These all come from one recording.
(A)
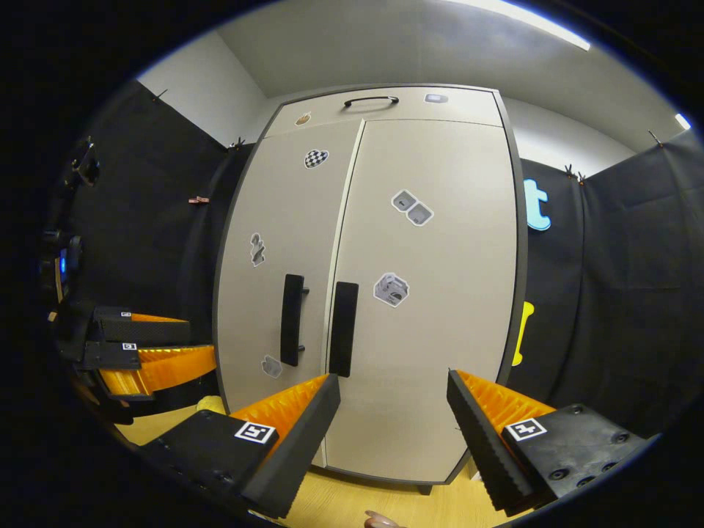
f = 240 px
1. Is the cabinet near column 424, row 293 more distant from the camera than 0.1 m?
Yes.
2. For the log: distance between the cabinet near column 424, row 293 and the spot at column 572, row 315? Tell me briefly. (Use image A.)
1.020 m or so.
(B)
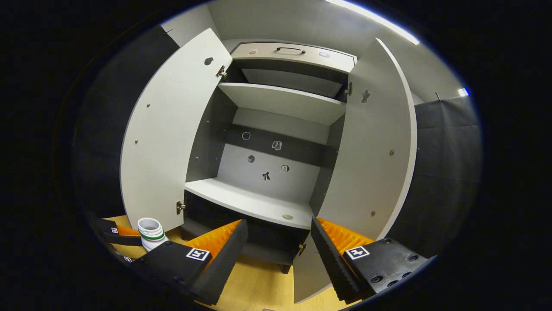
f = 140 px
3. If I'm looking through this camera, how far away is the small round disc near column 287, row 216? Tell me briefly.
0.425 m from the camera.
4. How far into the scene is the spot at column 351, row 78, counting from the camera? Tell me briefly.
0.334 m from the camera.
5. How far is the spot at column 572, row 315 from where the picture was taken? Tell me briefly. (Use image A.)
About 0.681 m.
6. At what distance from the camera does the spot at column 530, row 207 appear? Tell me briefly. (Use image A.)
0.809 m or so.
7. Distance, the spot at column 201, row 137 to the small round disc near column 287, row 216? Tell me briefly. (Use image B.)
Roughly 0.445 m.
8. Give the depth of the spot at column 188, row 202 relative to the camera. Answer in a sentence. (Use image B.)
It's about 0.444 m away.
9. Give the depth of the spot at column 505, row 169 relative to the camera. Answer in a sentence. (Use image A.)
I'd say 0.272 m.
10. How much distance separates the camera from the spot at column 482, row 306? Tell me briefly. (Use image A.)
Somewhere near 0.246 m.
